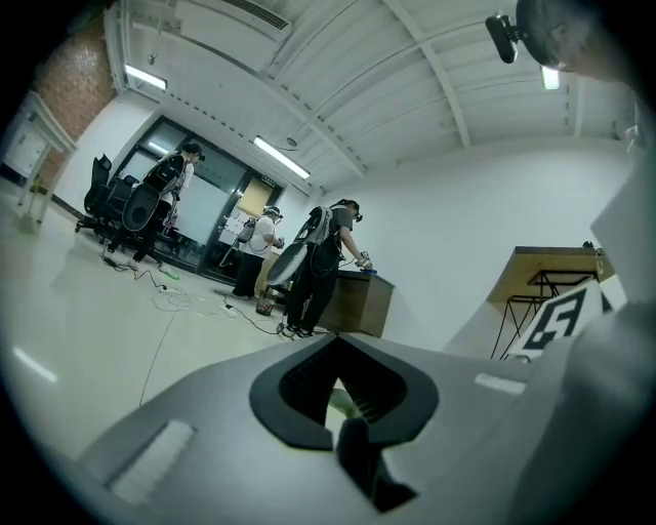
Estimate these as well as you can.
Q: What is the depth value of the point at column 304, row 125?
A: 214.1 cm.
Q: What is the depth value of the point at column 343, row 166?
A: 282.0 cm.
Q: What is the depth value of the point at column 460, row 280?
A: 115.6 cm.
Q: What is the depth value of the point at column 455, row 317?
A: 107.9 cm.
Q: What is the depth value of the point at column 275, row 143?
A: 259.8 cm.
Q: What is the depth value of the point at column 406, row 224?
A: 177.1 cm.
